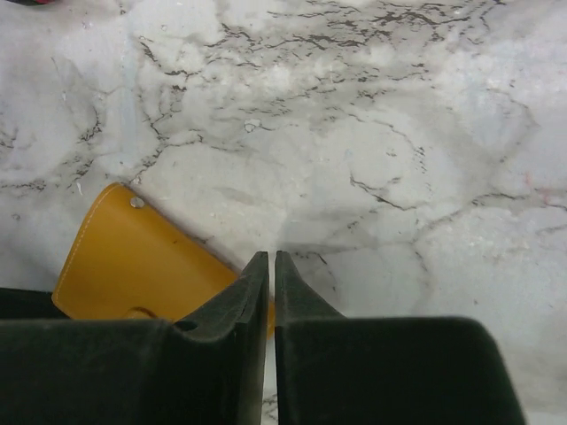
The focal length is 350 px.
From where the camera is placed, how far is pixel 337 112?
143mm

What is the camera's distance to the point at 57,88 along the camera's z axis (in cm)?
17.1

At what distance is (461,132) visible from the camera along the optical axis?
13.5 centimetres

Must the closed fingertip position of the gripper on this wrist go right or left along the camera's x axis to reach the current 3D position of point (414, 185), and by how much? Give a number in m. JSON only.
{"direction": "right", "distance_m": 0.059}

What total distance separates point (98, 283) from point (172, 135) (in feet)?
0.27

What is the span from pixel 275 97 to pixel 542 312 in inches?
5.70

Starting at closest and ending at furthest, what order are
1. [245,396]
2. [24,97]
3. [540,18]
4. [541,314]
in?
[245,396] < [540,18] < [541,314] < [24,97]

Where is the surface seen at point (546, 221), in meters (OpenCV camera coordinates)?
(0.103, 0.003, 0.136)

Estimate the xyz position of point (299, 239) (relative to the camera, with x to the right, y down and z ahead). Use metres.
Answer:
(0.006, 0.012, 0.162)

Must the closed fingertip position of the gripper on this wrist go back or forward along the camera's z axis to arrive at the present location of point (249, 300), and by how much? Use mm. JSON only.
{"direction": "back", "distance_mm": 57}

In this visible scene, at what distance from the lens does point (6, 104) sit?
180 millimetres

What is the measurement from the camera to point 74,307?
180 mm

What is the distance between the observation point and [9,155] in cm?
18.8

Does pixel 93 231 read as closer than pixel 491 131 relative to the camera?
No

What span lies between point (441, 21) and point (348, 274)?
0.11 m

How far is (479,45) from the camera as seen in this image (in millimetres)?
126

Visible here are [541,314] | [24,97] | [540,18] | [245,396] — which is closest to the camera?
[245,396]

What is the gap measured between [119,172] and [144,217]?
0.100ft

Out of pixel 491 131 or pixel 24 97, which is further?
pixel 24 97

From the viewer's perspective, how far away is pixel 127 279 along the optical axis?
0.548 feet

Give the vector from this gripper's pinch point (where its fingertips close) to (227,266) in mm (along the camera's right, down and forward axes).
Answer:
(-23, 6, 25)

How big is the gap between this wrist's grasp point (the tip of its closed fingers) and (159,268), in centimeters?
5.5

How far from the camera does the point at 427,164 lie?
5.53 inches

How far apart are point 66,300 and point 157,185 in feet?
0.26

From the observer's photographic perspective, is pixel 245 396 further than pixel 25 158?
No

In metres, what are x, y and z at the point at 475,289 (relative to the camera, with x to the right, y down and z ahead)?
(0.082, 0.032, 0.149)

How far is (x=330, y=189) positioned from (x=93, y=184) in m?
0.12
